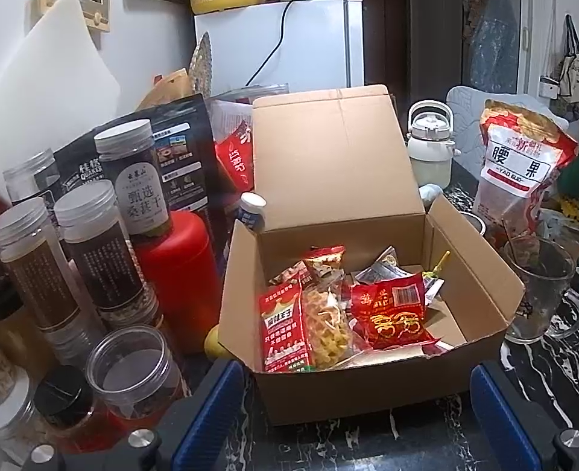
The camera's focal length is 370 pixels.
**Question:** Based on this photo, what's the distance between the red packet seen at (394, 311) and the red canister seen at (177, 265)? Give it in mm.
**Answer:** approximately 242 mm

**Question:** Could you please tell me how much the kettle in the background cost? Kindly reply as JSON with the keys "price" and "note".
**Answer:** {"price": null, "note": "The price of the kettle can't be told from the photo."}

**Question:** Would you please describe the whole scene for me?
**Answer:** An open cardboard box holding several food packets sits on a dark, marble-patterned surface. Clear jars and a red container stand to its left, while a large upright bag and a clear glass vessel are on the right. A kettle is visible in the background, and parts of a dark gripper show along the bottom edge.

**Question:** Determine the additional camera distance of the surface at (236, 93) over the red packet seen at (394, 311). Give it in mm.
**Answer:** approximately 292 mm

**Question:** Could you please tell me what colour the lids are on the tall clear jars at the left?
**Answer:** The lids on the tall clear jars are whitish-grey.

